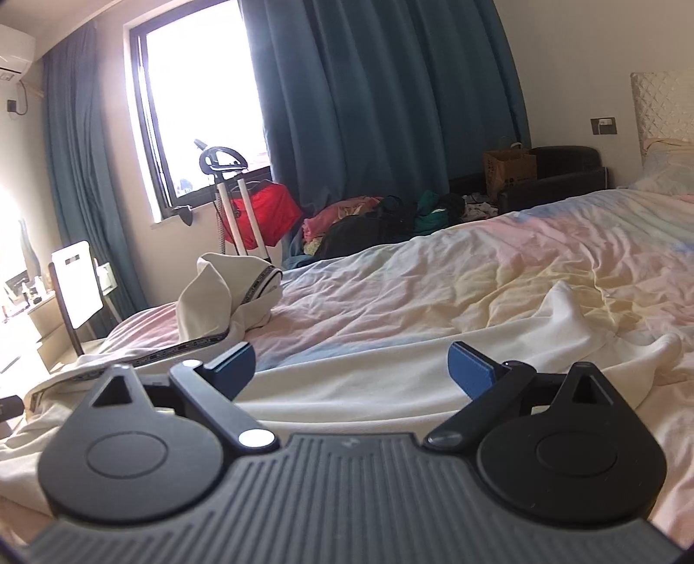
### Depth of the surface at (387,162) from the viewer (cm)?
170 cm

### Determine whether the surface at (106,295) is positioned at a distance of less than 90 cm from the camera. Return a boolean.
false

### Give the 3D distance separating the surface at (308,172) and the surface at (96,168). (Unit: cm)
136 cm

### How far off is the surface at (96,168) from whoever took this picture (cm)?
145 cm

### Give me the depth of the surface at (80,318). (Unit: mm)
1082 mm

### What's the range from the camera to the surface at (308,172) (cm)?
163 cm

